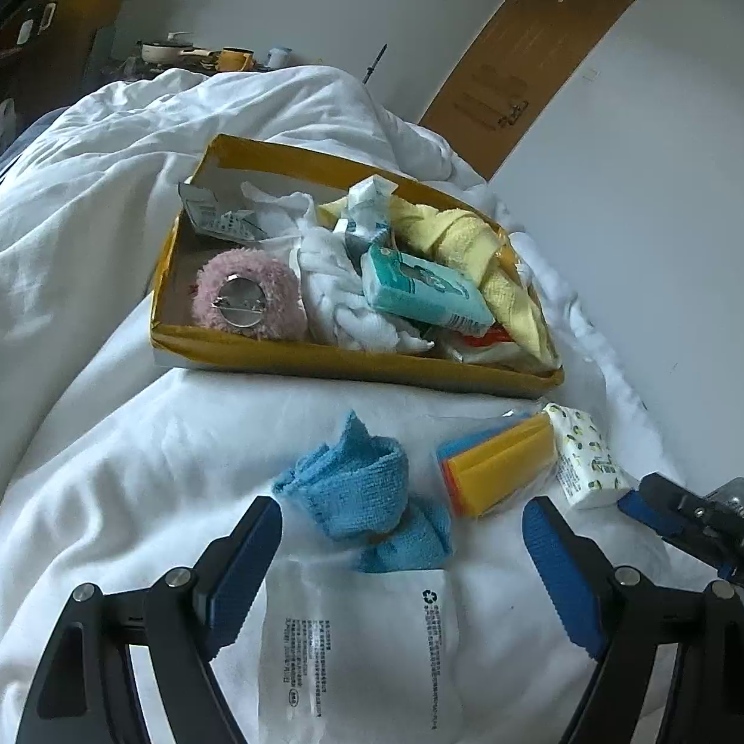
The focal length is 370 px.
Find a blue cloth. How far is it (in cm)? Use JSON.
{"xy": [351, 485], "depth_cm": 12.4}
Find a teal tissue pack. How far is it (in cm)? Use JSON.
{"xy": [400, 284], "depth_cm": 18.7}
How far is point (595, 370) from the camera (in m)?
0.427
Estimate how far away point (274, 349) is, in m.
0.163
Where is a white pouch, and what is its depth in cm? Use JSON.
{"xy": [357, 653], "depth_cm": 10.6}
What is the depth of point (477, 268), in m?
0.231
